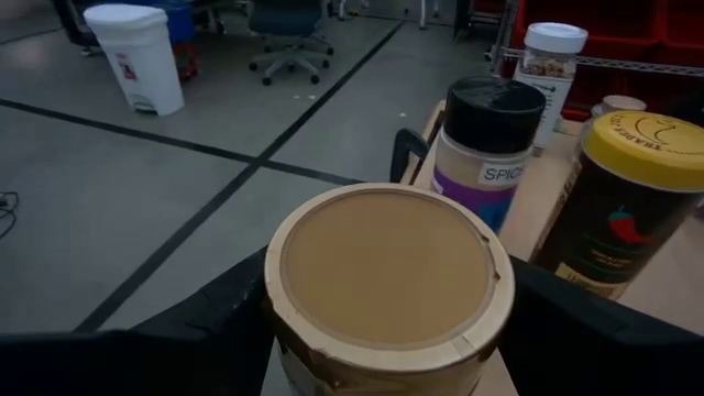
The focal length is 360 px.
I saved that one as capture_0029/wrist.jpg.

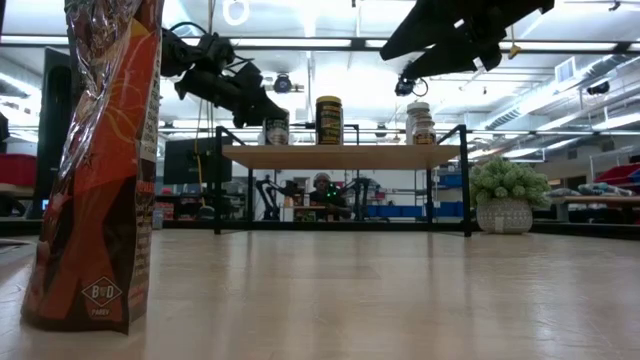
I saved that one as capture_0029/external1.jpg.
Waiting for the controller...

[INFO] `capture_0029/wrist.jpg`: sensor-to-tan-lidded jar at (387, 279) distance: 0.09 m
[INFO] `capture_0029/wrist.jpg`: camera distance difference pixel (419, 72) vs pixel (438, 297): 3.01 m
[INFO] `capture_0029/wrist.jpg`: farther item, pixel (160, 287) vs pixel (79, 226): pixel (79, 226)
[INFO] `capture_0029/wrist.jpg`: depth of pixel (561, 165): 0.32 m
